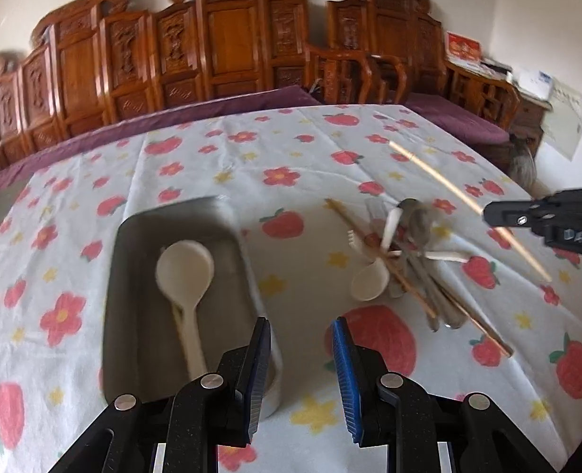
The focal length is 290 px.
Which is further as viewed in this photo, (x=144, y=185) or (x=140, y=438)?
(x=144, y=185)

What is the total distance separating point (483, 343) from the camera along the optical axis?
21.6 cm

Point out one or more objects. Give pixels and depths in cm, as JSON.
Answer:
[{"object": "grey oblong utensil box", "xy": [123, 263], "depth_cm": 24.4}, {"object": "cream spoon", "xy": [185, 272], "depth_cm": 25.5}]

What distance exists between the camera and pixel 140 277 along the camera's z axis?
0.890 feet

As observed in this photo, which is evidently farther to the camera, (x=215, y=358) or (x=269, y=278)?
(x=269, y=278)

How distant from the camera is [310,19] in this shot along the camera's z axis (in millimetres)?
1101

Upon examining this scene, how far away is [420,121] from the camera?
64.2 cm

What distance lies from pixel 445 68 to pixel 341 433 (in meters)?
1.744

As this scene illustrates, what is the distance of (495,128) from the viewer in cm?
97.8

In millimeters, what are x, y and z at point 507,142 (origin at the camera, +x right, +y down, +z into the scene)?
(958, -440, 984)

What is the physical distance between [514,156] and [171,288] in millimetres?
1862

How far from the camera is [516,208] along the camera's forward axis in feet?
0.539

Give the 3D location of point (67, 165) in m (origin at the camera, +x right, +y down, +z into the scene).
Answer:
(-0.515, -0.172, 0.511)

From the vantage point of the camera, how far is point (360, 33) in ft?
3.744

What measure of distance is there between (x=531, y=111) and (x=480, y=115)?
1.336 feet

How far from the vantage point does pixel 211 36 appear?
3.277ft

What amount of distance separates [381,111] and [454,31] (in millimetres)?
1312

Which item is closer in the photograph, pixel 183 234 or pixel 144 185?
pixel 183 234
